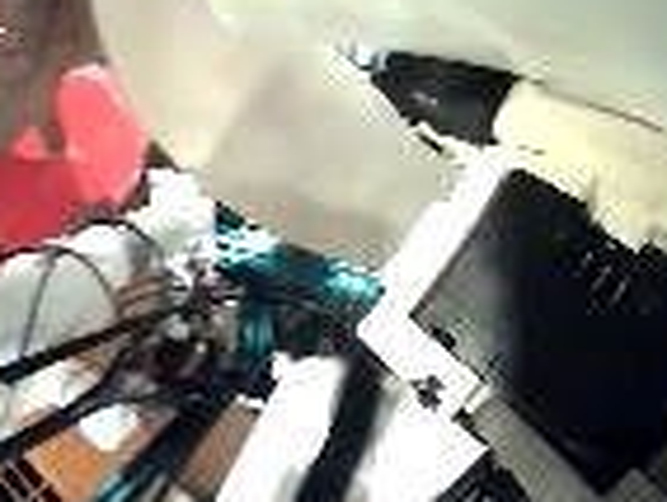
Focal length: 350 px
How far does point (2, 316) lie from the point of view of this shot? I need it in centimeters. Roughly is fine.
23 cm
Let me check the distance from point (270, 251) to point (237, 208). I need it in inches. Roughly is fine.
5 in
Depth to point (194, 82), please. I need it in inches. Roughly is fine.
17 in
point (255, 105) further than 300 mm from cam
Yes
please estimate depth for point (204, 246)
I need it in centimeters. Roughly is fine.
60 cm
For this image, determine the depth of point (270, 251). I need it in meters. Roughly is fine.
0.57 m
